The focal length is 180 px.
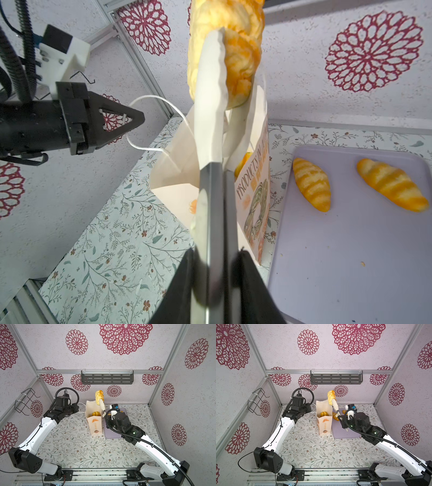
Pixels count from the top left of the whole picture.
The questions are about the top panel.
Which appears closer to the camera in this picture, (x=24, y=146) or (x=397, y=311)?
(x=24, y=146)

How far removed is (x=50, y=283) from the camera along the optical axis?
20.93 inches

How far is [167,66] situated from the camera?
0.70 meters

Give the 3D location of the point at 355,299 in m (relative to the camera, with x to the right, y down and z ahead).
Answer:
(0.236, 0.216, 0.308)

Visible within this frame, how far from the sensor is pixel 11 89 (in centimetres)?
18.5

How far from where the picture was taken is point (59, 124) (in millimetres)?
207

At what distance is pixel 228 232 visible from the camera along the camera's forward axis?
80 mm

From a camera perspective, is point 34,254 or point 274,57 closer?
point 274,57

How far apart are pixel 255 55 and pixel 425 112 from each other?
0.59 meters

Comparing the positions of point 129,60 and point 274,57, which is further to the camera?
point 129,60

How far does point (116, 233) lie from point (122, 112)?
42.8 cm

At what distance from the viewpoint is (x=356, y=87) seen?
1.523ft

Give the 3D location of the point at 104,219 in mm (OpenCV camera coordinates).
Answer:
(-371, 176, 610)

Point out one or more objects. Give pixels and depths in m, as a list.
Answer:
- striped croissant-shaped roll (310, 183): 0.403 m
- longer striped roll (392, 183): 0.357 m

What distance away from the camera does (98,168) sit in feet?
2.23

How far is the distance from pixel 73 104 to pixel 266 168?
0.867 feet

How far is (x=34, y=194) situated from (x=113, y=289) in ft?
1.18

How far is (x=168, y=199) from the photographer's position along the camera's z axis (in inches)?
9.80
